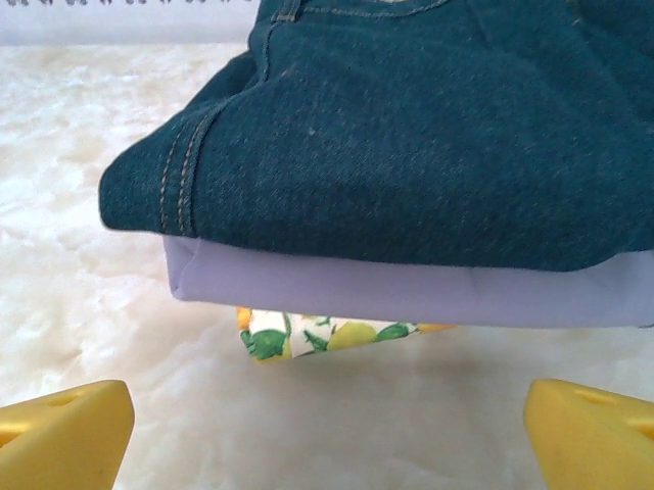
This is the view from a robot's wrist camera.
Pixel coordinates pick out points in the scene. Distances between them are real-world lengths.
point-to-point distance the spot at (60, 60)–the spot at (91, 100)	99 millimetres
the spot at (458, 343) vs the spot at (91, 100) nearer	the spot at (458, 343)
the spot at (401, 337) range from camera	185 millimetres
